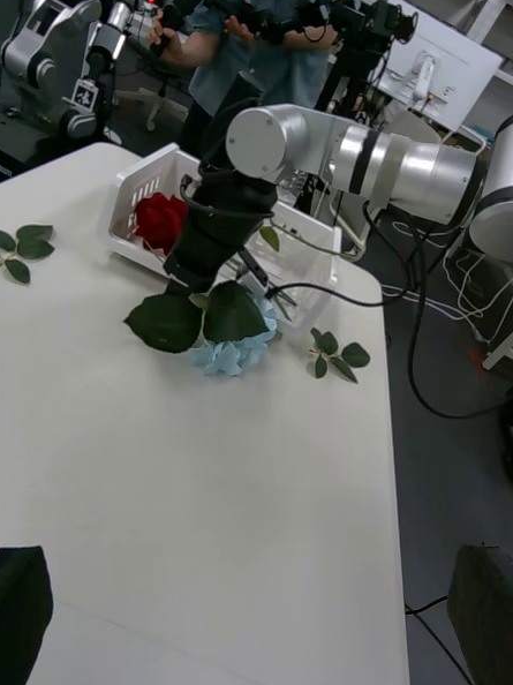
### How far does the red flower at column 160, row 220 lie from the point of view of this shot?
696 mm

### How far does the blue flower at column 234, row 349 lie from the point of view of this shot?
601 mm

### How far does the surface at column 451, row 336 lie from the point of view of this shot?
2802 mm

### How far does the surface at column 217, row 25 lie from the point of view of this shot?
1202 mm

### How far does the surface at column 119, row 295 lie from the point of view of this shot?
650 mm

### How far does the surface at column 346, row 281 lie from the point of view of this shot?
1000 mm

